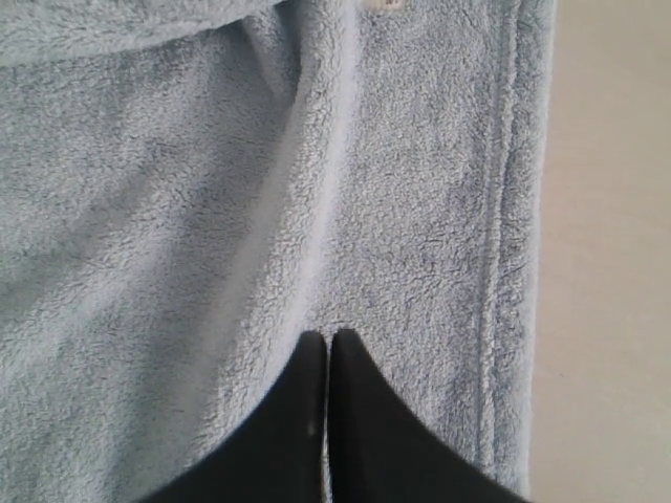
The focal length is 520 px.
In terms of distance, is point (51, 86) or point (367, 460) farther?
point (51, 86)

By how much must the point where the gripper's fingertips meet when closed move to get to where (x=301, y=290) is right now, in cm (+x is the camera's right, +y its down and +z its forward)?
(-1.2, -0.7, 8.7)

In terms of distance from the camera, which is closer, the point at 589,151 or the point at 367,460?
the point at 367,460

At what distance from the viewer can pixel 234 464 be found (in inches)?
2.60

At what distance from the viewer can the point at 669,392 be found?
0.730 feet

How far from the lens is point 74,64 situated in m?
0.205

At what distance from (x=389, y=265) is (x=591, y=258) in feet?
0.288

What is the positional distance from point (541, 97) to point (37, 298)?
219 millimetres

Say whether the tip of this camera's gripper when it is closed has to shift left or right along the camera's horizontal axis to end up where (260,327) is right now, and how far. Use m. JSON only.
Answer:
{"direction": "left", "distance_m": 0.028}

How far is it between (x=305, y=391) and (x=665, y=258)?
8.03 inches

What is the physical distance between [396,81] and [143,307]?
0.452ft

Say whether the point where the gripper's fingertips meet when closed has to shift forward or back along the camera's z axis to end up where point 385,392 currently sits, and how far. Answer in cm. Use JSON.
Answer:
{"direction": "back", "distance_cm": 3.2}

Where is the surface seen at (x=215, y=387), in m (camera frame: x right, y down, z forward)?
(-0.045, 0.061, 0.199)

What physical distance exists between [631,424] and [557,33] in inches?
6.71

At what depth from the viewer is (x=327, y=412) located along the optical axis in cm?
9.8

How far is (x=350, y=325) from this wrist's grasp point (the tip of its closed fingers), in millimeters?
91

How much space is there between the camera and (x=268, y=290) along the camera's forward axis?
0.676 feet

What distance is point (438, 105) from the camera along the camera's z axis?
21.9 centimetres

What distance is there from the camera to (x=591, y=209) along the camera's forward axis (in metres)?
0.224

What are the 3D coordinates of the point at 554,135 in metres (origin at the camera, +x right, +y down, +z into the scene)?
(0.095, -0.040, 0.224)

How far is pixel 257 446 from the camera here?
0.232ft

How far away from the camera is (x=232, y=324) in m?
0.204

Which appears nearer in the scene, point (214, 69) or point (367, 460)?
point (367, 460)

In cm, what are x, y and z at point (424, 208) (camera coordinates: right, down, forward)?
(3.8, -0.9, 21.6)

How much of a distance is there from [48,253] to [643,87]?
0.844 ft
